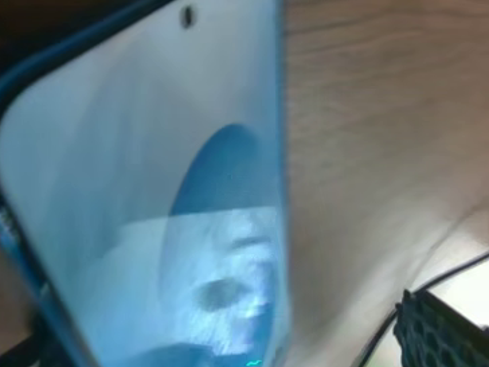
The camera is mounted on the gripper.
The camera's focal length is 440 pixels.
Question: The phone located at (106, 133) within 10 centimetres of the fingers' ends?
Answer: Yes.

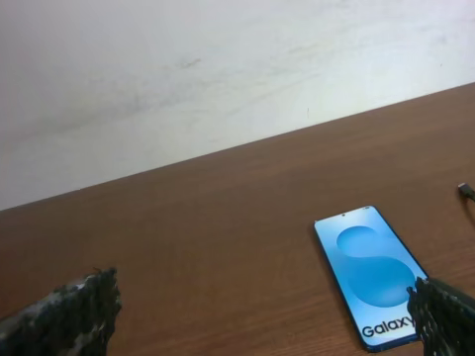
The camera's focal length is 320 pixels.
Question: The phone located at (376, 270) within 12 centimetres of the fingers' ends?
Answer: No.

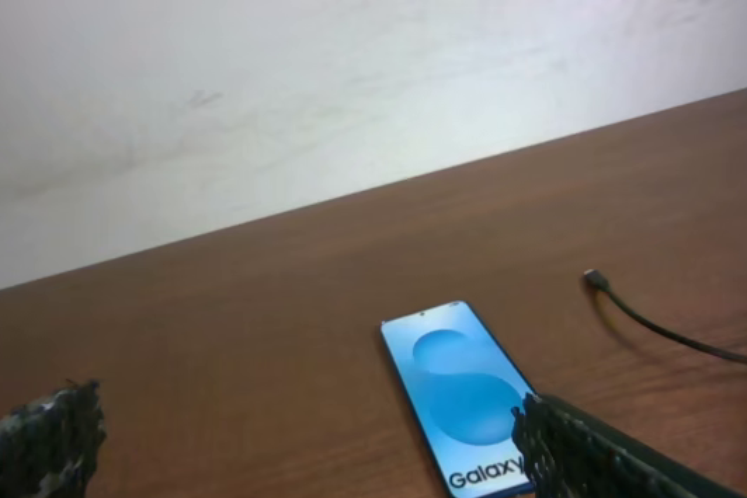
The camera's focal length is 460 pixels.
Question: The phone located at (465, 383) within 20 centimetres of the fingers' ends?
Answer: No.

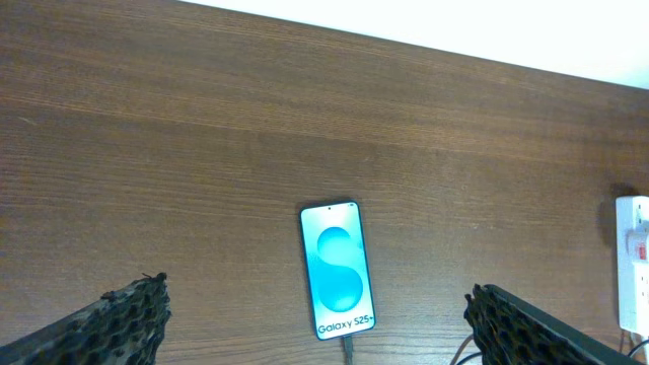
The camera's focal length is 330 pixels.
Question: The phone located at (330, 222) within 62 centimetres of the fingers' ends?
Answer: Yes.

